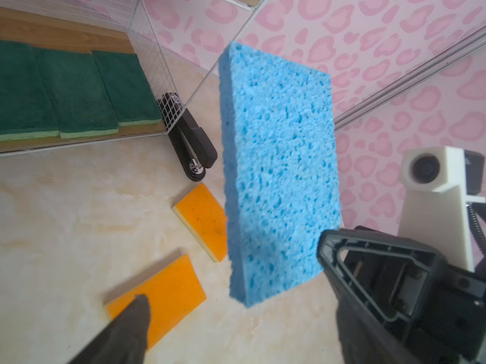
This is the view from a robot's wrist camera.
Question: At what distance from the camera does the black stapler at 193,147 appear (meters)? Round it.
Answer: 0.39

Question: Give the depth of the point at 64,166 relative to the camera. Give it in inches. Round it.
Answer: 11

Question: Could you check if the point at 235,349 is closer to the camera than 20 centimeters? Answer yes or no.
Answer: No

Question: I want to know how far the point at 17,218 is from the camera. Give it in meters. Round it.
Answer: 0.25

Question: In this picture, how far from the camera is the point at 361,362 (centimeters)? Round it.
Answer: 8

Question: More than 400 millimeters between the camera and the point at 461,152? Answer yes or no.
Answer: No

